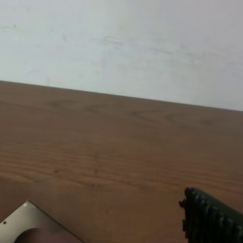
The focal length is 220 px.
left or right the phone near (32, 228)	left
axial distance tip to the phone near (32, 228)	9.9 cm
